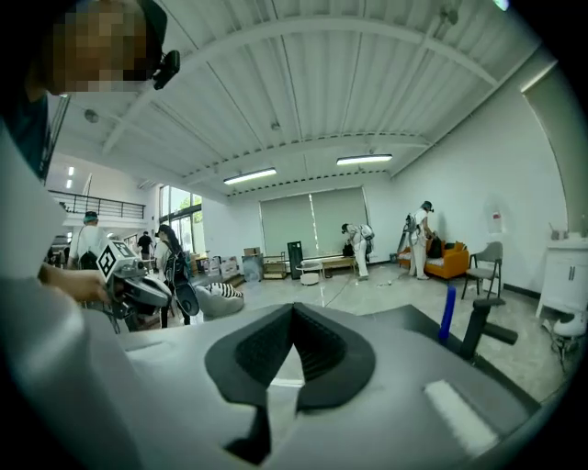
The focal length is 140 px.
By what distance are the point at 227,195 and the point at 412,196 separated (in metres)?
6.094

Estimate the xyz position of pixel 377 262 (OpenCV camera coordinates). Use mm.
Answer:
(2820, 936, 4183)

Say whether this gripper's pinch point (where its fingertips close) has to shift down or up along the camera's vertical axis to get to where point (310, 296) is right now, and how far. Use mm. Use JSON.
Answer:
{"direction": "down", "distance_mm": 1211}

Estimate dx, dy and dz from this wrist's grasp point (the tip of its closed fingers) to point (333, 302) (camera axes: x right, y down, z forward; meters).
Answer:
(0.727, 1.151, 2.178)

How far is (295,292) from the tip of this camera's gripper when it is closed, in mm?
3175

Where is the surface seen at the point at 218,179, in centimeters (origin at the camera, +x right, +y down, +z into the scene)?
(-203.5, -152.4, 340.1)

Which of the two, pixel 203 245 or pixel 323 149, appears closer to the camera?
pixel 323 149

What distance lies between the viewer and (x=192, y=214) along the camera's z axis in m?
5.670

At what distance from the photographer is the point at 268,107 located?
60.11 inches

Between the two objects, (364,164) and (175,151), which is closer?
(175,151)

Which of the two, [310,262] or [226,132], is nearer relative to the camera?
[226,132]

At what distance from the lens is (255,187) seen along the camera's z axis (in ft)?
14.925

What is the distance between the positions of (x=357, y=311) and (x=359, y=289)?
2.905 feet

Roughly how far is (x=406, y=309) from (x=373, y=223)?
4.314m

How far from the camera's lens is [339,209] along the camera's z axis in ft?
14.863

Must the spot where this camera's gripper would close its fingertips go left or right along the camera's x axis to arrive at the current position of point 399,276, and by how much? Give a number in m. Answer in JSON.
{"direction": "right", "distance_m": 2.528}

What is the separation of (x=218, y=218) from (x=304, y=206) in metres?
3.357

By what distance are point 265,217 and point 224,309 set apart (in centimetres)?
342.4

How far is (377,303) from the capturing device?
1926 mm

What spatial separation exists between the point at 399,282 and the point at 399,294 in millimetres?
614

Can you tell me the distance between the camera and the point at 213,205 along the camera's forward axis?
5.074m

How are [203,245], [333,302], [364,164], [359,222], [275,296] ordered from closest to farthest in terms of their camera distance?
[333,302], [275,296], [364,164], [359,222], [203,245]

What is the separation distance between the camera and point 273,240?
4.866 m

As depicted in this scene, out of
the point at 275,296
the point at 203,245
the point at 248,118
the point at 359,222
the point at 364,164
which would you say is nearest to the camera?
the point at 248,118

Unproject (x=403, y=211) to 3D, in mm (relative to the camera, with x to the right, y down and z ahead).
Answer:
(3556, -751, 3730)

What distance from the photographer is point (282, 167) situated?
338.0cm

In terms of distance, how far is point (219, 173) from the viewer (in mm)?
2795
